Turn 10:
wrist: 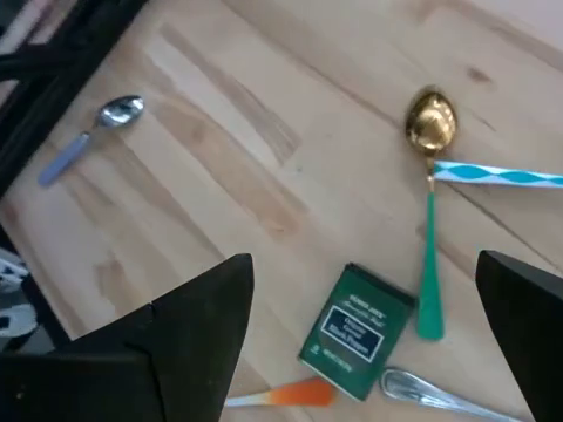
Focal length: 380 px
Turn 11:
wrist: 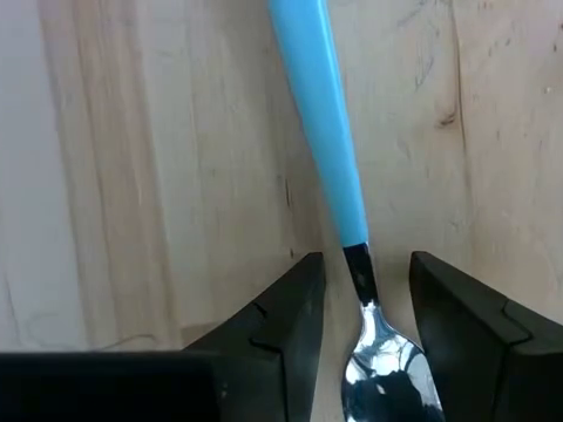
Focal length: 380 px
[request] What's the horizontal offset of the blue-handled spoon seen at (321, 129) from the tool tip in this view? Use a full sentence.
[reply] Relative to the jaws, the side-to-side position of the blue-handled spoon seen at (321, 129) is 1.5 centimetres to the left.
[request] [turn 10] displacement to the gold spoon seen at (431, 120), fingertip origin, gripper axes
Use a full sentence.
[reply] Getting the fingertips onto the gold spoon seen at (431, 120) requires moving 6.3 centimetres to the right, 1.6 centimetres up and 21.3 centimetres forward.
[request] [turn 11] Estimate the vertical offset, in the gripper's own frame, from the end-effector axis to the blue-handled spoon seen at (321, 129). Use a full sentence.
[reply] On the wrist cam picture, the blue-handled spoon seen at (321, 129) is away from where the fingers aim, vertically, by 4.0 centimetres up.
